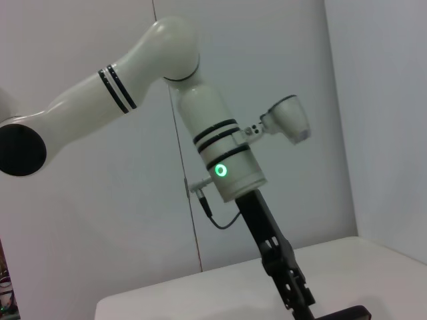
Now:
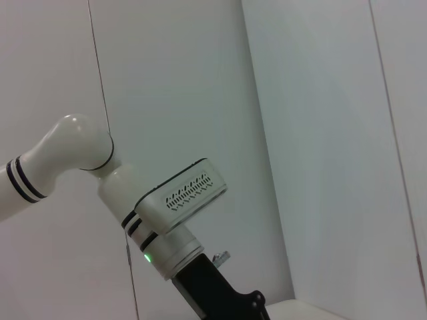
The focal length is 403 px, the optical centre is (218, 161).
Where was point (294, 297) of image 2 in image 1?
[357, 234]
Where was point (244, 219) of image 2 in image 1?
[305, 154]
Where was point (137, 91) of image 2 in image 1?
[191, 15]
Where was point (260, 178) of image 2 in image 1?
[324, 109]
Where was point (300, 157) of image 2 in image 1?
[373, 86]
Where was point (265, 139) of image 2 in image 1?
[331, 65]
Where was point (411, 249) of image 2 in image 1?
out of view
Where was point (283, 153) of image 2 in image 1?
[352, 82]
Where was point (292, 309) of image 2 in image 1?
[354, 246]
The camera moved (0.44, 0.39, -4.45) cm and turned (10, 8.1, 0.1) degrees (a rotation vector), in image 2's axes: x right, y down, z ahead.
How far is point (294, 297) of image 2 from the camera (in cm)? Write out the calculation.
Same point in image 1: (357, 234)
Lens distortion: small
Without the rotation = (357, 234) rotated by (-10, -8.1, -0.1) degrees = (301, 305)
Parallax in y = 305 - 297 = 8 px, too small to triangulate
Depth ≈ 95.8 cm
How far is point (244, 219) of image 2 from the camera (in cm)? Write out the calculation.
Same point in image 1: (305, 154)
Lens distortion: small
Without the rotation = (305, 154) rotated by (-10, -8.1, -0.1) degrees = (247, 224)
Parallax in y = 224 - 219 = 5 px, too small to triangulate
Depth ≈ 95.9 cm
